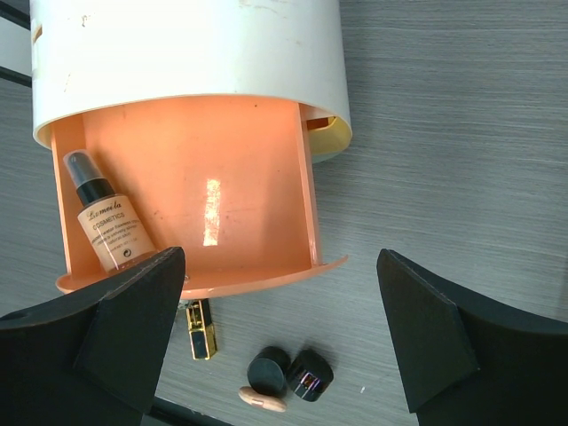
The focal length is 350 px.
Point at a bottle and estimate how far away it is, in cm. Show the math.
Position in the image: (115, 231)
Edge pixels: (79, 220), (125, 196)
Apparent size = √((125 − 79)² + (220 − 196)²) = 52 px
Real size ≈ 3.5 cm
Depth = focal length × real size ÷ apparent size = 350 × 3.5 ÷ 52 = 23.6 cm
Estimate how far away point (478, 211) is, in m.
0.36
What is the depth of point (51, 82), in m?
0.20
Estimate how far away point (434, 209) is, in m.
0.37
